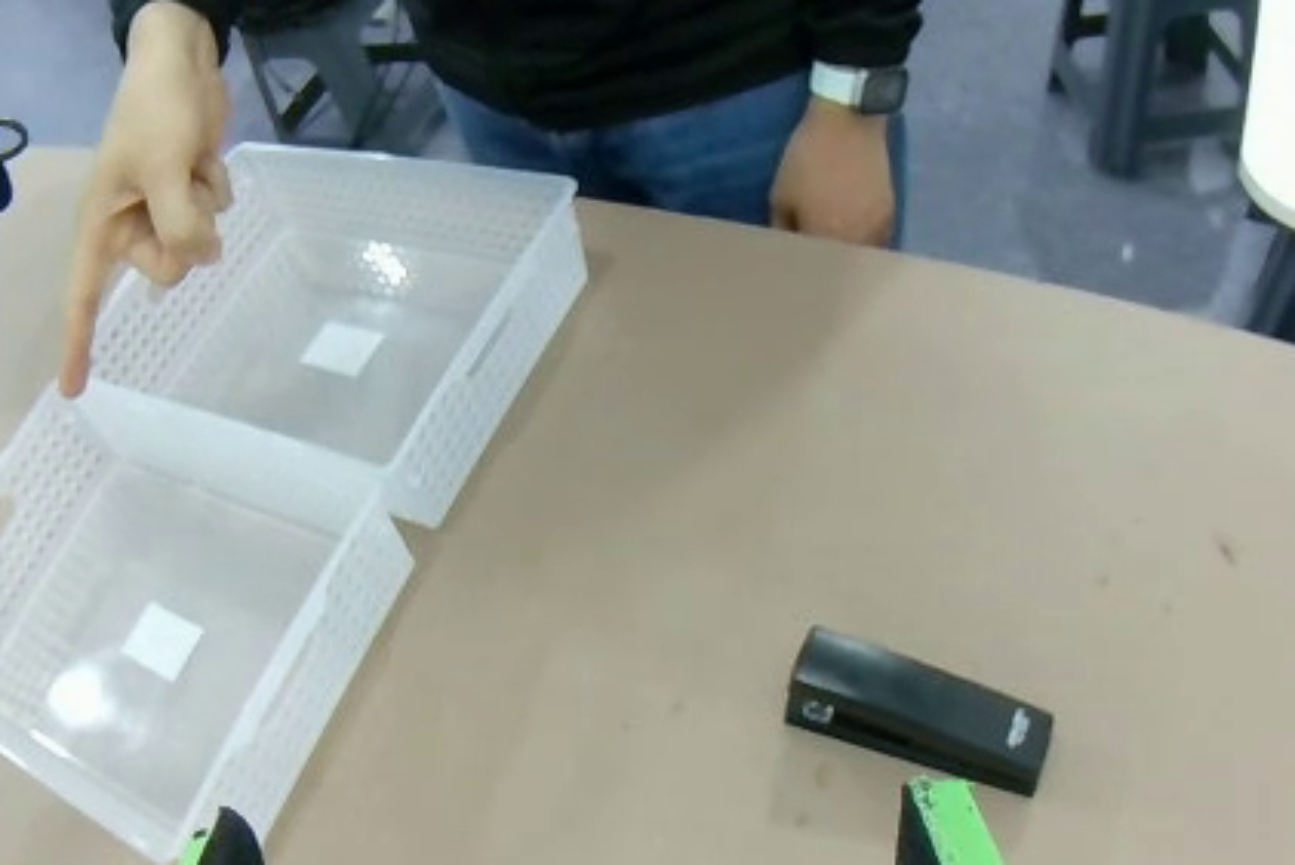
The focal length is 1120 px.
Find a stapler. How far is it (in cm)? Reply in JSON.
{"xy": [921, 712], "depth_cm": 45.3}
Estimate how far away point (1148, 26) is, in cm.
155.5
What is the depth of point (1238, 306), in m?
1.65
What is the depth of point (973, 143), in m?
1.91
